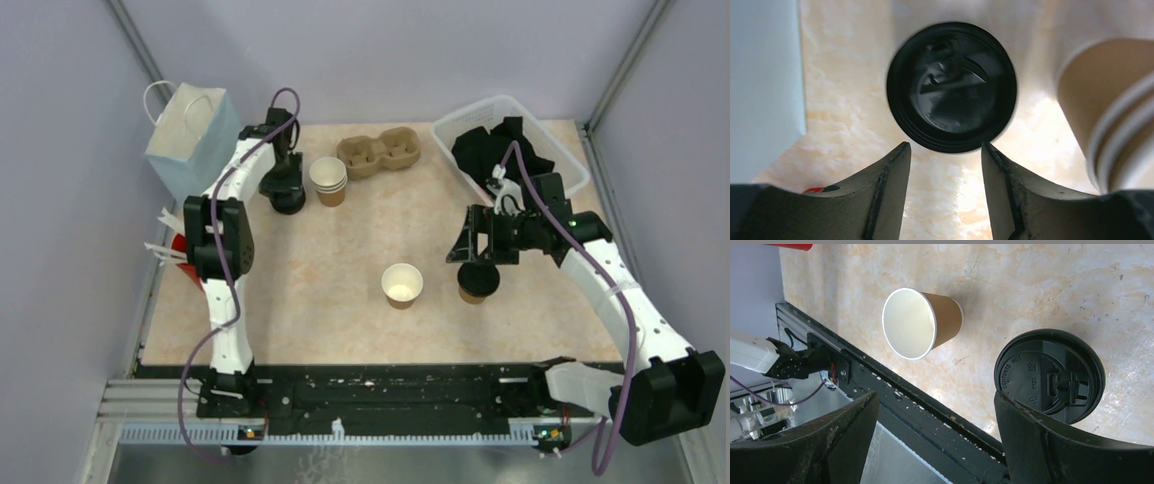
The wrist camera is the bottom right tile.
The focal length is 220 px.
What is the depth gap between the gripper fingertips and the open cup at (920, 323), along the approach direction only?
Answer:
roughly 7.2 in
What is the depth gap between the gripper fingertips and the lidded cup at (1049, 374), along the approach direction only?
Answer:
roughly 1.1 in
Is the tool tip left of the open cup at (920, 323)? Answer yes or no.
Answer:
no
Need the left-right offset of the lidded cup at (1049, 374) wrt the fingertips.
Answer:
right 3.7 in
